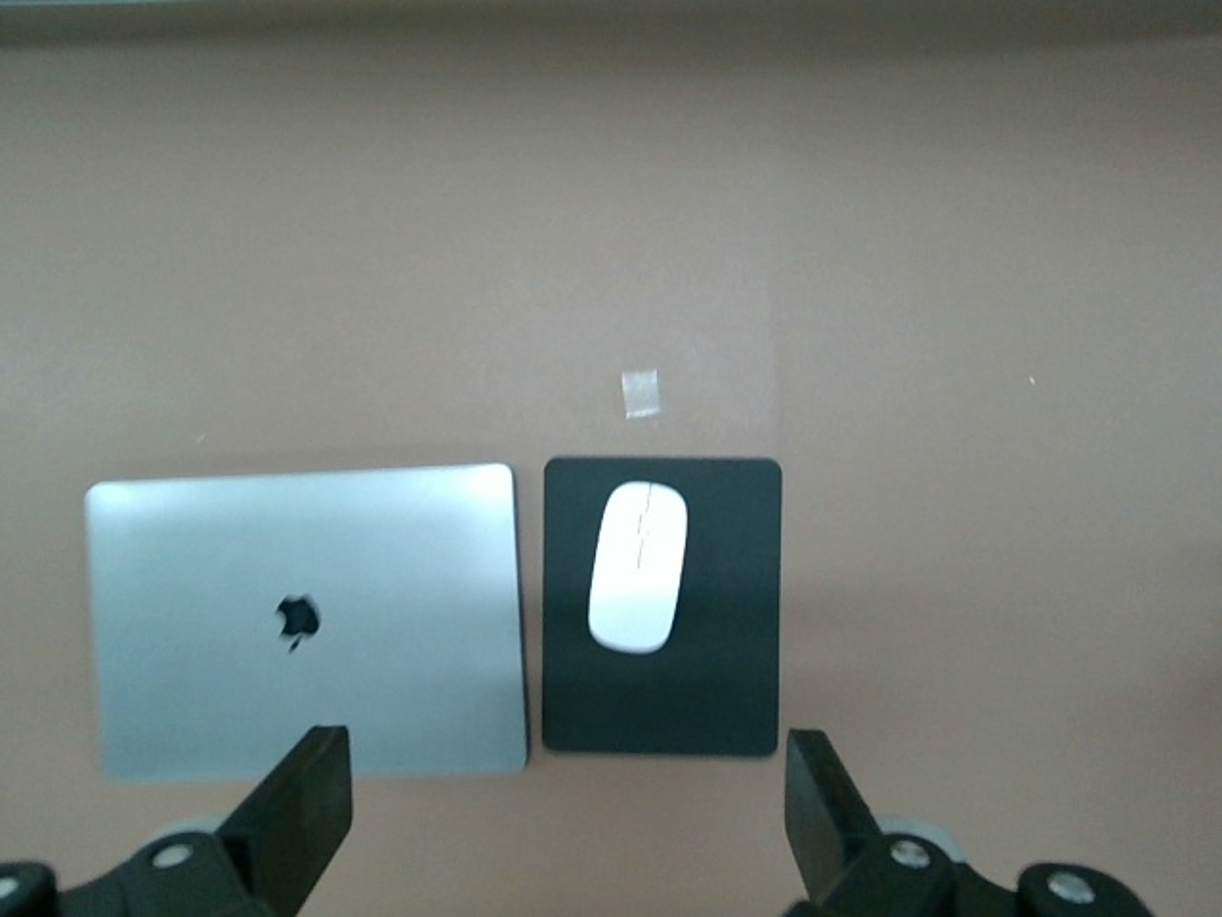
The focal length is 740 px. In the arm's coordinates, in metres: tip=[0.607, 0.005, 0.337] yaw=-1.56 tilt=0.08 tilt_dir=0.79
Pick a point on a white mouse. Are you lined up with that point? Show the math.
White mouse: at (642, 533)
Where the gripper would land: (631, 541)
Error right in the picture ≈ 0.007 m
Error up in the picture ≈ 0.005 m
Picture right, in the arm's axes = (cos(yaw), sin(yaw)) = (cos(-1.56), sin(-1.56)) = (0.011, -1.000)
Picture up, in the arm's axes = (-sin(yaw), cos(yaw)) = (1.000, 0.011)
Move = error right × picture right + error up × picture up = 0.007 × (0.011, -1.000) + 0.005 × (1.000, 0.011) = (0.005, -0.007) m
Goal = tip + move = (0.607, 0.005) + (0.005, -0.007) = (0.612, -0.002) m
Length of the move = √(0.005² + (-0.007)²) = 0.009 m
Lined up (within 0.02 m)? 0.009 < 0.02, so yes
